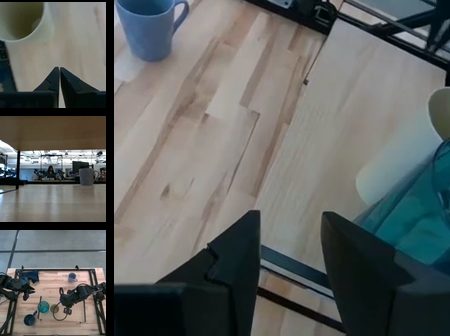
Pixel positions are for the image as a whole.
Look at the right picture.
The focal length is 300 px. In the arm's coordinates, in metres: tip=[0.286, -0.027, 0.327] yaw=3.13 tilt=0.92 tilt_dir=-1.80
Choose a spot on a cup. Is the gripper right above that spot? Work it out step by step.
Cup: pixel (431, 140)
Spot straight below the gripper: (203, 313)
Error right in the image ≈ 0.136 m
Error up in the image ≈ 0.100 m
Image right, in the arm's axes = (cos(yaw), sin(yaw)) = (cos(3.13), sin(3.13)) = (-1.000, 0.012)
Image up, in the arm's axes = (-sin(yaw), cos(yaw)) = (-0.012, -1.000)
Move = error right × image right + error up × image up = 0.136 × (-1.000, 0.012) + 0.100 × (-0.012, -1.000) = (-0.137, -0.098) m
Target = tip + move = (0.286, -0.027) + (-0.137, -0.098) = (0.149, -0.125) m
Length of the move = √((-0.137)² + (-0.098)²) = 0.168 m
Lined up (within 0.02 m)? 0.168 ≥ 0.02, so no
